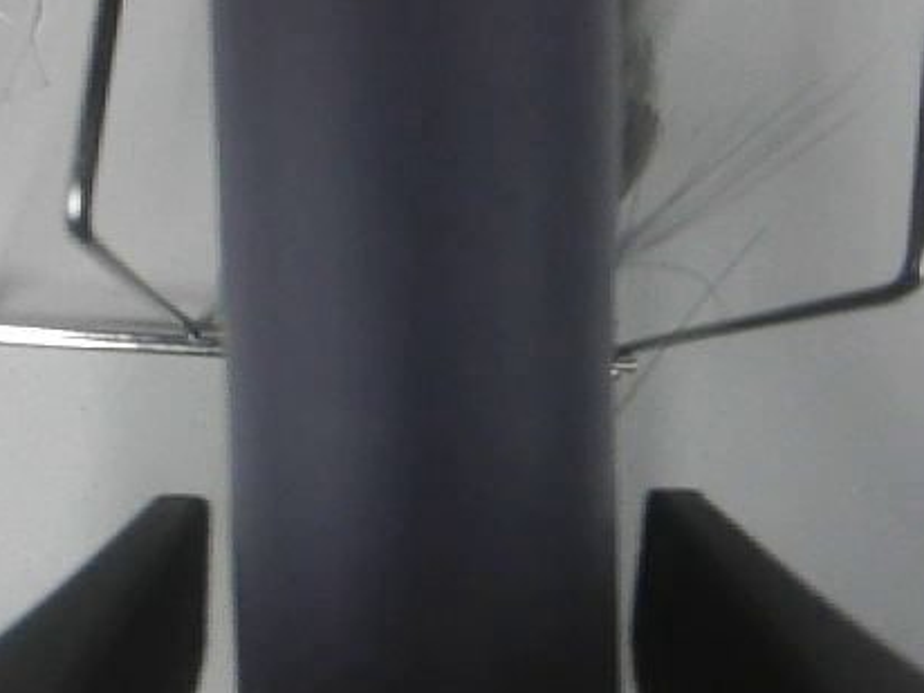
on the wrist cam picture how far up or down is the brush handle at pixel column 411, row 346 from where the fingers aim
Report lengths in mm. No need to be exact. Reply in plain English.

Move 31 mm up.

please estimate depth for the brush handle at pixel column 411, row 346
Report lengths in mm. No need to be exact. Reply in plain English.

I'd say 101 mm.

